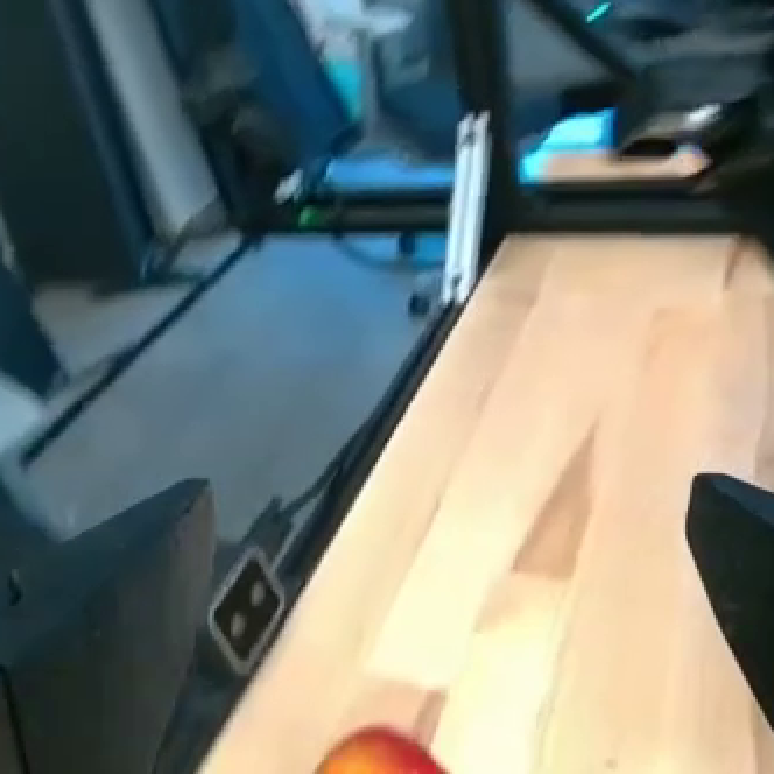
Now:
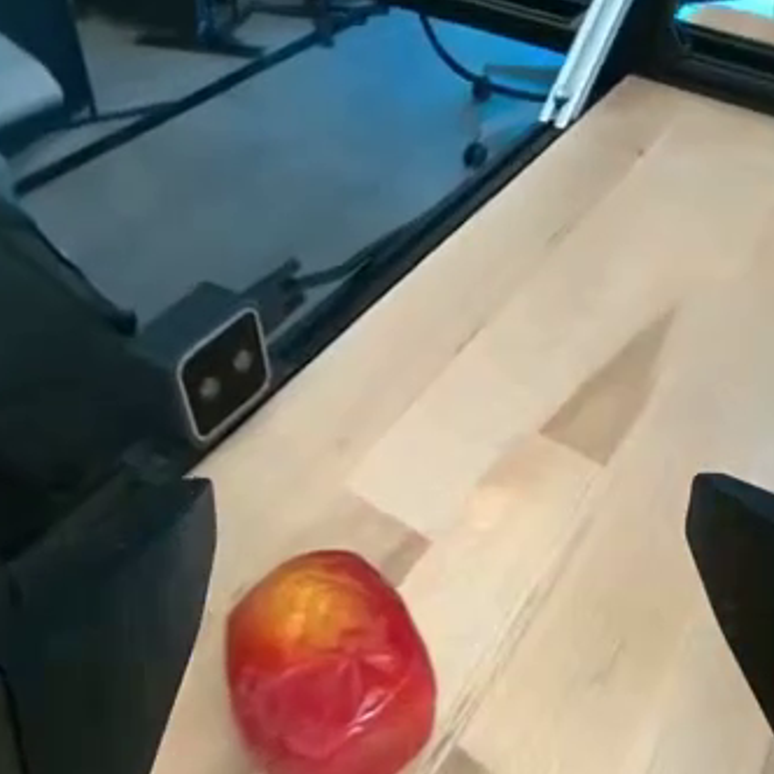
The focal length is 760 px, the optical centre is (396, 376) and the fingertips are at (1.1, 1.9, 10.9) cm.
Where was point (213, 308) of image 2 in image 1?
[224, 561]
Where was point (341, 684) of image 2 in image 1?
out of view
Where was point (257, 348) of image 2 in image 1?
[266, 579]
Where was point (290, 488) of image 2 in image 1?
[323, 686]
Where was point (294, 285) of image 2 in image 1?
[282, 516]
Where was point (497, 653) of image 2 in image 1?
[526, 769]
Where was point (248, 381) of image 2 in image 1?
[266, 608]
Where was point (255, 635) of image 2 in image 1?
out of view
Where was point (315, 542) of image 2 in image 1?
[352, 723]
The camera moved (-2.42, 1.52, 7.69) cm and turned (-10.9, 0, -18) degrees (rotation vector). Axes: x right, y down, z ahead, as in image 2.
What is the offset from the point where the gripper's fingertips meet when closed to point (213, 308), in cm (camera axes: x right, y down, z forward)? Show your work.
Same point in image 1: (224, 561)
Lens distortion: small
With the camera's turn undone = (224, 561) rotated by (10.9, 0, 18) degrees = (202, 355)
Parallax in y = 355 - 308 = 47 px
Pixels from centre = 355 - 376 = -21 px
Depth = (focal length * move down - pixels from centre * move ahead) / parallax = (760 * 1.52 - (-21) * 7.69) / 47 = (1155.2 - (-161.49)) / 47 = 1316.69 / 47 = 28.0 cm
Right of the camera = (x - centre x) * depth / focal length = (213 - 396) * 28.0 / 760 = -6.7 cm
Down from the camera = (y - centre y) * depth / focal length = (308 - 376) * 28.0 / 760 = -2.5 cm
From the fingertips = (right, down, depth) - fingertips = (-6.7, -2.5, 28.0) - (1.1, 1.9, 10.9) = (-7.8, -4.4, 17.1) cm
If I closed now, would that point be between the fingertips? no
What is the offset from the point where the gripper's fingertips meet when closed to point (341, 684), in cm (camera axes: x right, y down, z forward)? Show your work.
Same point in image 1: out of view, so can't triangulate
Depth by eye ~ 18.9 cm
Right of the camera = (x - centre x) * depth / focal length = (341 - 396) * 18.9 / 760 = -1.4 cm
Down from the camera = (y - centre y) * depth / focal length = (684 - 376) * 18.9 / 760 = 7.7 cm
From the fingertips = (right, down, depth) - fingertips = (-1.4, 7.7, 18.9) - (1.1, 1.9, 10.9) = (-2.5, 5.8, 8.0) cm
If I closed now, would that point be between the fingertips? no
